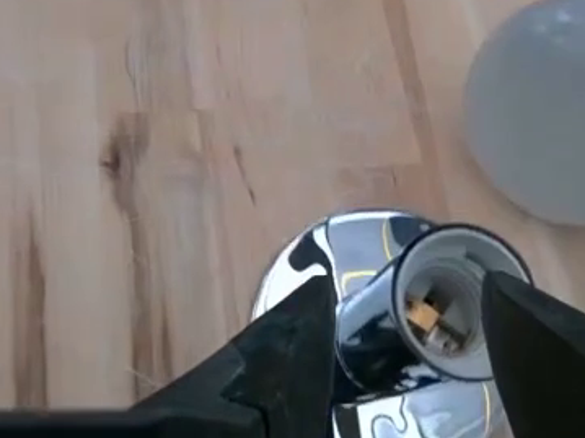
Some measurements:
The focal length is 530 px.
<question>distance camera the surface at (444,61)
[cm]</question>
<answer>25 cm</answer>
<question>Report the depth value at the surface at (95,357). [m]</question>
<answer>0.18 m</answer>
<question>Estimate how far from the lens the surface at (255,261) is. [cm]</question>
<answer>20 cm</answer>
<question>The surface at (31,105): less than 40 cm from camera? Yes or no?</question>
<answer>yes</answer>
